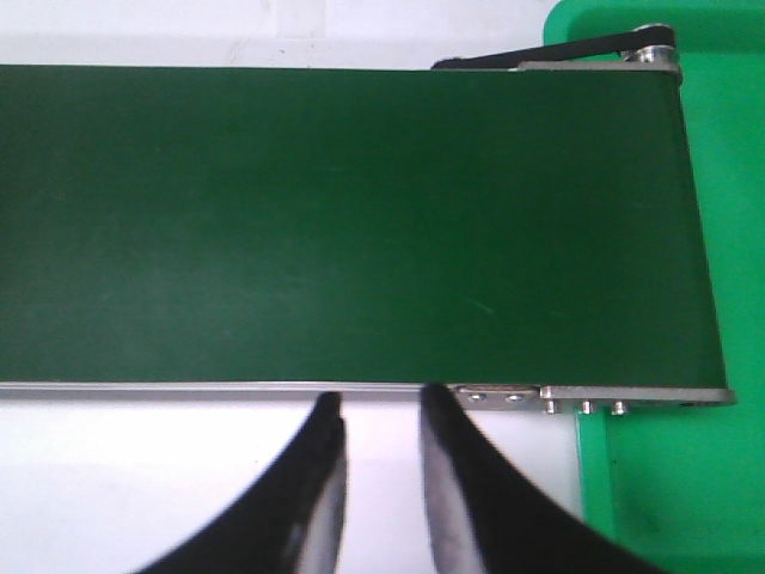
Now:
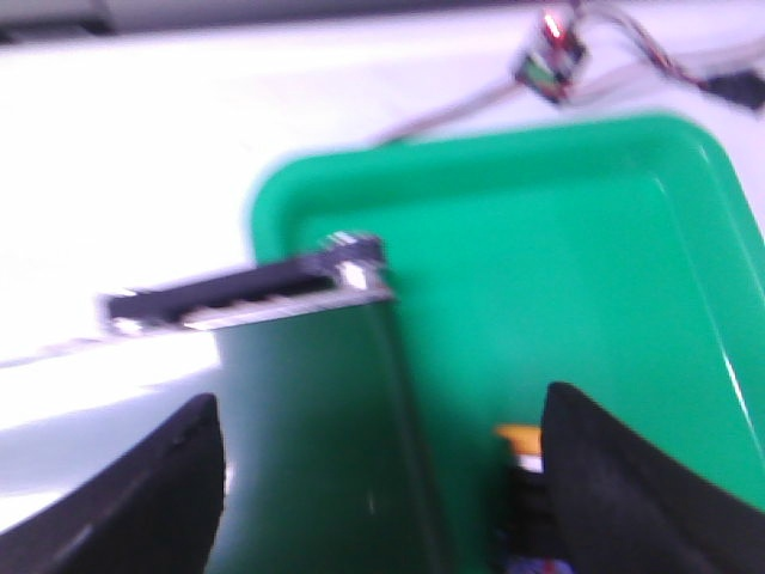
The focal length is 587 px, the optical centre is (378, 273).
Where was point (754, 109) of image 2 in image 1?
out of view
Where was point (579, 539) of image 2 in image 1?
on the gripper
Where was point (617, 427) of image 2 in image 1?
on the gripper
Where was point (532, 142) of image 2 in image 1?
out of view
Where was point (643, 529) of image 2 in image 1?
on the gripper
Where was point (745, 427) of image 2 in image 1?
out of view
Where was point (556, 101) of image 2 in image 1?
out of view
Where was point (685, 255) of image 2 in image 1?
out of view
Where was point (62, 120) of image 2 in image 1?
out of view
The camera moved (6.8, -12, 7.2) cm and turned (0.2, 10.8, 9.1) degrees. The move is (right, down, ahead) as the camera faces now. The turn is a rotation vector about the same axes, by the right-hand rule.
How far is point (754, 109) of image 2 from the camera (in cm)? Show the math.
Same point in image 1: out of view, so can't triangulate
Depth ≈ 36.9 cm
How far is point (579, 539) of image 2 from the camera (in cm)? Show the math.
Same point in image 1: it moves with the camera, so can't triangulate
Depth ≈ 9.7 cm
